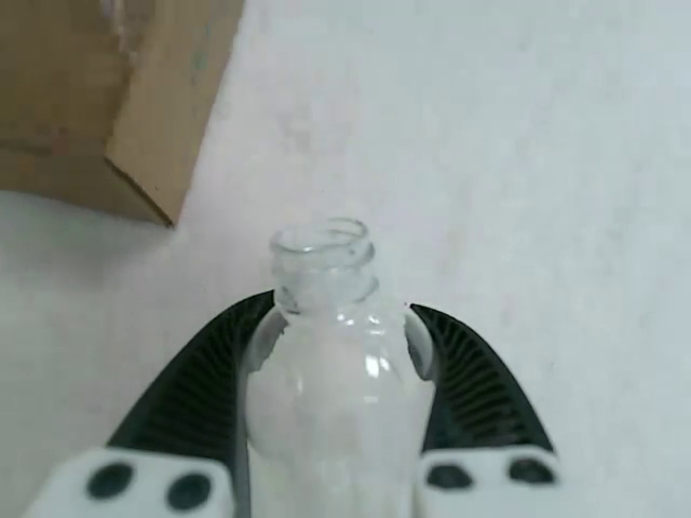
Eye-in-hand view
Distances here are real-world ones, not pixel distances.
- How much distance lies between the spot at pixel <656, 368> and the spot at pixel <391, 255>, point to point?
- roughly 0.111 m
- From the camera, how far is the spot at pixel <464, 203>?
- roughly 0.203 m
- Which is farther from the spot the photo was taken from, the spot at pixel <621, 52> or the spot at pixel <656, 368>?
- the spot at pixel <621, 52>
- Which of these two is further from the camera: the spot at pixel <108, 476>, the spot at pixel <391, 255>?
- the spot at pixel <391, 255>
- How far does the camera sit from the spot at pixel <637, 235>?
- roughly 0.204 m
- Report the depth value at the spot at pixel <509, 85>.
- roughly 0.224 m
